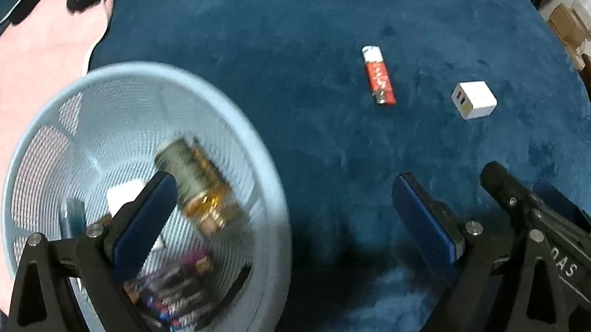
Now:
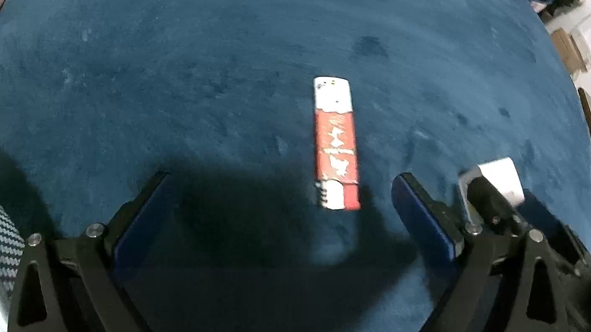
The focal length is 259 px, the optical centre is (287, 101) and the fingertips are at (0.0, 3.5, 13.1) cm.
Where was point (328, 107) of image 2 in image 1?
[371, 60]
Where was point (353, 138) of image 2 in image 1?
[386, 73]
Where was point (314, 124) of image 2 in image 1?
[365, 68]
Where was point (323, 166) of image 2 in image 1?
[373, 84]
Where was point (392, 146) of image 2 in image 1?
[407, 78]
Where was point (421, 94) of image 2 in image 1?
[422, 53]
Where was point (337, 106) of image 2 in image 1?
[376, 59]
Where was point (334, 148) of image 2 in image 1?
[377, 77]
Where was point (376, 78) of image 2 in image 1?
[394, 47]
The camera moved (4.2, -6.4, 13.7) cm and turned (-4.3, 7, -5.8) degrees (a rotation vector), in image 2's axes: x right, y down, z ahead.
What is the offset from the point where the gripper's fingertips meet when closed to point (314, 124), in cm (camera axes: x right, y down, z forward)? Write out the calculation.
Match in image 1: (365, 68)
Lens distortion: small
With the camera's turn undone = (365, 68) rotated by (4.3, -7, 5.8) degrees = (336, 56)
Shift in y = 56 − 124 = -68 px
Pixels from centre = 56 − 101 = -45 px
Depth = (focal length × move down − pixels from centre × move ahead) ÷ shift = (259 × (-6.4) − (-45) × 13.7) ÷ (-68) = (-1657.6 − (-616.5)) ÷ (-68) = -1041.1 ÷ (-68) = 15.3 cm
Right of the camera = (x − centre x) × depth ÷ focal length = (314 − 287) × 15.3 ÷ 259 = 1.6 cm
Down from the camera = (y − centre y) × depth ÷ focal length = (124 − 101) × 15.3 ÷ 259 = 1.4 cm
From the fingertips = (right, down, depth) − fingertips = (1.6, 1.4, 15.3) − (0.0, 3.5, 13.1) = (1.6, -2.1, 2.2) cm
Is that point where the fingertips would close? no
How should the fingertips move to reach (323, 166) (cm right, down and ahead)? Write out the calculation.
Match in image 1: (373, 84)
Lens distortion: small
With the camera's turn undone = (373, 84) rotated by (4.3, -7, 5.8) degrees = (342, 72)
Shift in y = 72 − 166 = -94 px
Pixels from centre = 72 − 101 = -29 px
Depth = (focal length × move down − pixels from centre × move ahead) ÷ shift = (259 × (-6.4) − (-29) × 13.7) ÷ (-94) = (-1657.6 − (-397.3)) ÷ (-94) = -1260.3 ÷ (-94) = 13.4 cm
Right of the camera = (x − centre x) × depth ÷ focal length = (323 − 287) × 13.4 ÷ 259 = 1.9 cm
Down from the camera = (y − centre y) × depth ÷ focal length = (166 − 101) × 13.4 ÷ 259 = 3.4 cm
From the fingertips = (right, down, depth) − fingertips = (1.9, 3.4, 13.4) − (0.0, 3.5, 13.1) = (1.9, -0.1, 0.3) cm
Is that point where the fingertips would close? yes
